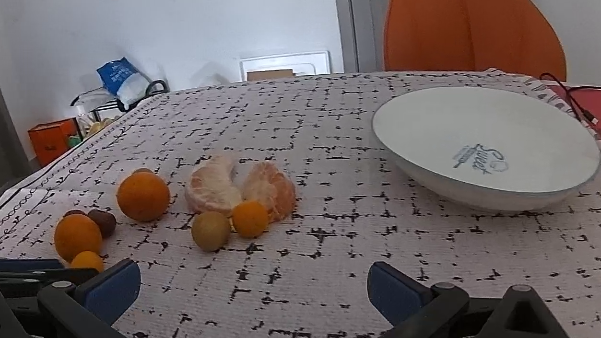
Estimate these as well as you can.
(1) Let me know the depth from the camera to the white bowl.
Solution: Around 11.6 inches
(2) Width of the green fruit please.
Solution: Around 1.0 inches
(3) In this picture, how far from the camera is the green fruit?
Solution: Around 9.2 inches
